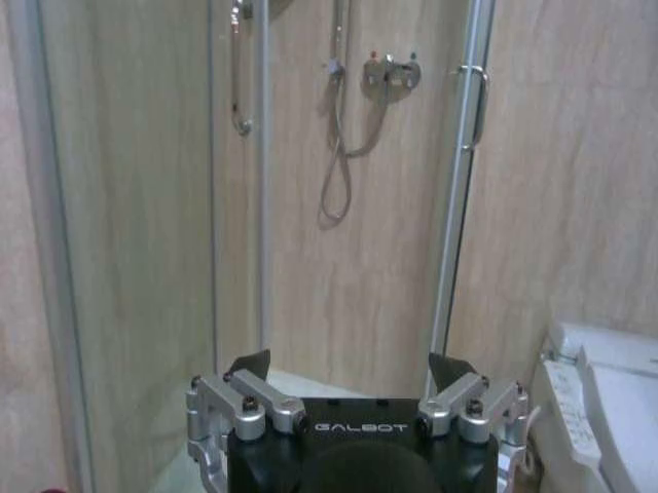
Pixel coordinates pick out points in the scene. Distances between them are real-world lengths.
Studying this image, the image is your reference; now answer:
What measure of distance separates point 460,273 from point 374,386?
0.499 metres

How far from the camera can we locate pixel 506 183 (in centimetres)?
122.0

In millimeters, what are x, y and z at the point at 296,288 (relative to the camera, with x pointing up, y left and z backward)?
(-121, 155, -1429)

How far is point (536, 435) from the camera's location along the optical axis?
3.691 feet

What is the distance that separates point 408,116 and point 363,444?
1.242 m

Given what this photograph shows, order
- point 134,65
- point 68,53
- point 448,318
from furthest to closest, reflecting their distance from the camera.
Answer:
point 448,318
point 68,53
point 134,65

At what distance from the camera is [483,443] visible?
0.412ft

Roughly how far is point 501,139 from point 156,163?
3.683 ft

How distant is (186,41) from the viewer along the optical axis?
0.625 meters

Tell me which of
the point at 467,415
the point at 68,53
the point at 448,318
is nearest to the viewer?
the point at 467,415

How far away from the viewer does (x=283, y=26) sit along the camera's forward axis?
130.1cm

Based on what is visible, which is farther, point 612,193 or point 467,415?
point 612,193

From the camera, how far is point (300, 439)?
132mm

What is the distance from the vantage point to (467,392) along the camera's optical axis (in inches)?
5.64

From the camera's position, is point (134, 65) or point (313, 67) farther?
point (313, 67)

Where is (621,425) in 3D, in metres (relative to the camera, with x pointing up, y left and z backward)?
(-0.334, -0.730, -0.843)

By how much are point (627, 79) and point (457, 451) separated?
1.452m

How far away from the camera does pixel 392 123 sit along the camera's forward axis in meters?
1.271

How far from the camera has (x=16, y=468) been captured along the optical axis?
687mm

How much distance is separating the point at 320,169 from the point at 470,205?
58.1 centimetres

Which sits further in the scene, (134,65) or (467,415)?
(134,65)

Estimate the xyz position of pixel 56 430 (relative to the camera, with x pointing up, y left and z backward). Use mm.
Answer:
(-305, 621, -747)

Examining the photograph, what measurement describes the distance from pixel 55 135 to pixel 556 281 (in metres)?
1.519
